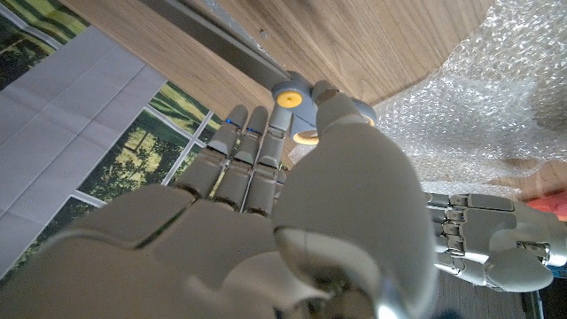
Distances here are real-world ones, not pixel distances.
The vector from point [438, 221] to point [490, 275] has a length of 7.5cm.
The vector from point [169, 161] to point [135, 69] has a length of 19.8cm.
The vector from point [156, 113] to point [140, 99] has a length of 3.8cm.
